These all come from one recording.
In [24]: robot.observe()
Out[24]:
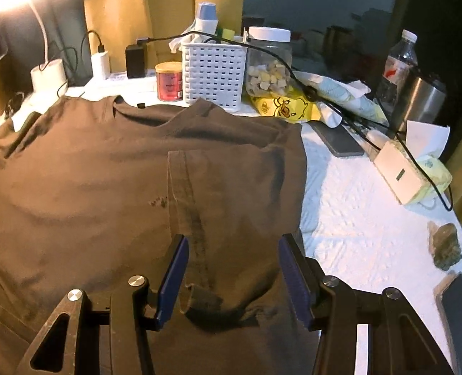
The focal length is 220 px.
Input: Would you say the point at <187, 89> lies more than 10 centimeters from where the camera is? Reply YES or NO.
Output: YES
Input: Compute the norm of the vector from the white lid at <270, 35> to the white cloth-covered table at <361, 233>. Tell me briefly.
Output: 28.7 centimeters or so.
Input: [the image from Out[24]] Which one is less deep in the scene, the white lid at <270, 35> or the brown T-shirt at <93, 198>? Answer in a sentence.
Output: It looks like the brown T-shirt is nearer.
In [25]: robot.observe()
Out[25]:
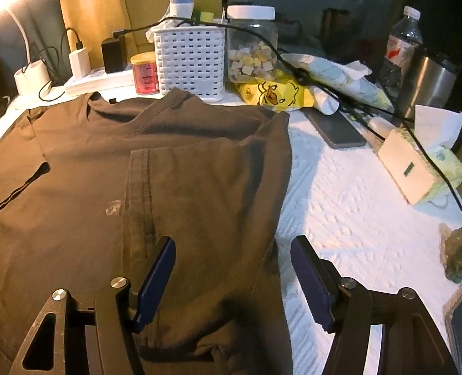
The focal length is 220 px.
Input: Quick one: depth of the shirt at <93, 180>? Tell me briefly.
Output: Approximately 19.3 centimeters.
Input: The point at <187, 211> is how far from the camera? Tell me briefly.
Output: 17.6 centimeters or so.
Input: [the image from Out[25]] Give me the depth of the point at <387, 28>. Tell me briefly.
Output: Somewhere near 40.7 centimeters.
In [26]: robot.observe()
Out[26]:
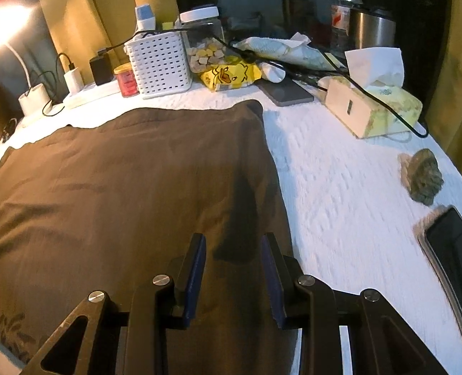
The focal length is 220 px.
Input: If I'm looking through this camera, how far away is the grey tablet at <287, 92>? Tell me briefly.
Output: Somewhere near 30.7 centimeters.
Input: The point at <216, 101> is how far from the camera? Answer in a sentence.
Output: That's 31.8 centimeters.
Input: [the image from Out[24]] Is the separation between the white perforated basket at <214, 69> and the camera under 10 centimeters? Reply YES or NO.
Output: NO
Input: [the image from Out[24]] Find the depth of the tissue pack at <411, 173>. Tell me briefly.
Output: Depth: 21.6 centimeters.
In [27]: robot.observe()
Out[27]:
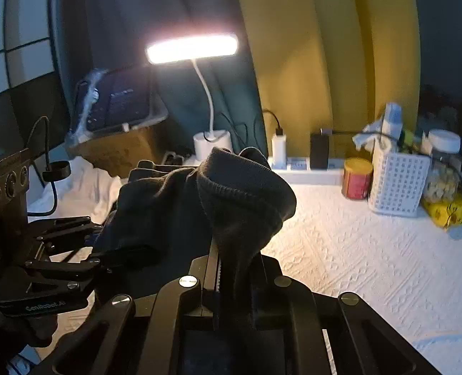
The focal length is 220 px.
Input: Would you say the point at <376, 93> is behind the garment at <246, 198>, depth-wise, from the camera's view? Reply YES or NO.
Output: YES
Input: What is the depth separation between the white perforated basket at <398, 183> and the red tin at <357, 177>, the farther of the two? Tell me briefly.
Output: By about 6.3 centimeters.
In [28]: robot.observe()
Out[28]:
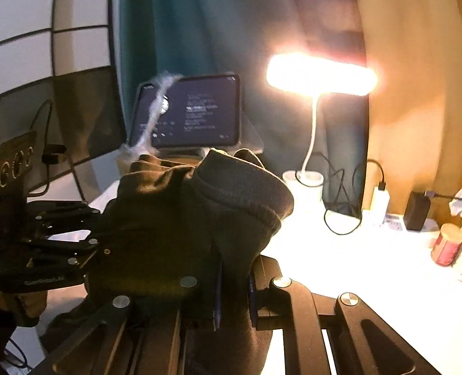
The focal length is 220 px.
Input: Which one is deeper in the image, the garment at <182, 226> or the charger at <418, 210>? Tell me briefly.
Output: The charger.
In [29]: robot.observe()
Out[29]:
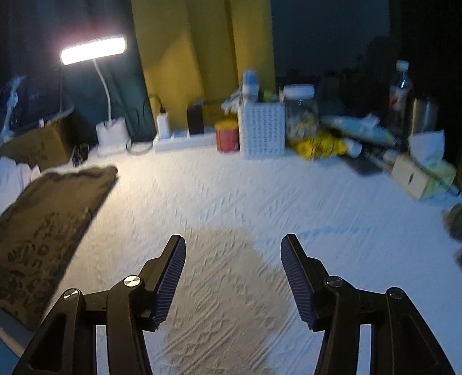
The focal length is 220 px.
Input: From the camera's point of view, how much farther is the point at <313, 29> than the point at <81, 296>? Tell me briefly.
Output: Roughly 50.7 centimeters farther from the camera.
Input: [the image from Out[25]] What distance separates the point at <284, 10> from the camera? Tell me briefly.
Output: 42.8 centimeters from the camera.
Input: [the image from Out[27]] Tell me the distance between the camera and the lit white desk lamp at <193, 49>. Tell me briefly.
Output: 31.3 centimeters, roughly.
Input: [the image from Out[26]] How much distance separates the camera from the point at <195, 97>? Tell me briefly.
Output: Roughly 33.7 centimeters from the viewpoint.
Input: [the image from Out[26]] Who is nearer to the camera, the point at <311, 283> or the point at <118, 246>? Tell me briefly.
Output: Should be the point at <311, 283>.
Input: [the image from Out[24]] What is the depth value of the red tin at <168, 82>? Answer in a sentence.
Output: It's 33.1 centimeters away.
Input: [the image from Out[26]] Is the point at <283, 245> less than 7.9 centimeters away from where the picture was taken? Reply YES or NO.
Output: NO
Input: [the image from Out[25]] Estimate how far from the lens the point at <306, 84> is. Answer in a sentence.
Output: The point at <306, 84> sits about 26.7 centimeters away.
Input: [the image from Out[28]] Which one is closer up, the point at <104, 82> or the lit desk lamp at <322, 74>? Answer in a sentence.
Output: The nearer one is the lit desk lamp at <322, 74>.
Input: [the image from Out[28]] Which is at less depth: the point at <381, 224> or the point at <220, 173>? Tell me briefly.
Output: Should be the point at <220, 173>.
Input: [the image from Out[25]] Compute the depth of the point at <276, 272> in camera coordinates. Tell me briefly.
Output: Roughly 14.1 centimeters from the viewpoint.
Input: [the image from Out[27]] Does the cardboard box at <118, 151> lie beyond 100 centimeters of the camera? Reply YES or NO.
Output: NO
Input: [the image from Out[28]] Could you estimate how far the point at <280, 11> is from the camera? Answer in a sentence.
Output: Its depth is about 28.5 centimeters.
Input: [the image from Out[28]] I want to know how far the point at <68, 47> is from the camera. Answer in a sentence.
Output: It's roughly 35.2 centimeters from the lens.
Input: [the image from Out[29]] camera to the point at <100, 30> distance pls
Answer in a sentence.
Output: It's roughly 37.4 centimeters from the lens.
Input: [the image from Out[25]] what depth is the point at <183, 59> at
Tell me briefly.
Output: 25.1 centimeters or so.
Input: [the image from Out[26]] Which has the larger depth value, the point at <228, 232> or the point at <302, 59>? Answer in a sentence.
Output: It's the point at <302, 59>.
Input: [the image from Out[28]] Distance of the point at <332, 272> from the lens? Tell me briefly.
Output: Roughly 30.0 centimeters from the viewpoint.
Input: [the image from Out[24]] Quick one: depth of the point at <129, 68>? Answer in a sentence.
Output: That's 34.6 centimeters.
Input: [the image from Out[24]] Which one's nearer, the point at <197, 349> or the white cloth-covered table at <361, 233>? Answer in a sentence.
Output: The nearer one is the point at <197, 349>.
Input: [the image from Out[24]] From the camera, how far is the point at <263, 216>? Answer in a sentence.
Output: It's roughly 20.3 centimeters from the lens.
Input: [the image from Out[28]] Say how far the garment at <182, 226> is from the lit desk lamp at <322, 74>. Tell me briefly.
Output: Looks like 25.1 centimeters.
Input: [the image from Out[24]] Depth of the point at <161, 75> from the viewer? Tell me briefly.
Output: About 32.4 centimeters from the camera.
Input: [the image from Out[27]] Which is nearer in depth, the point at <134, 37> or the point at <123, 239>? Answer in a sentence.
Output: The point at <123, 239> is in front.
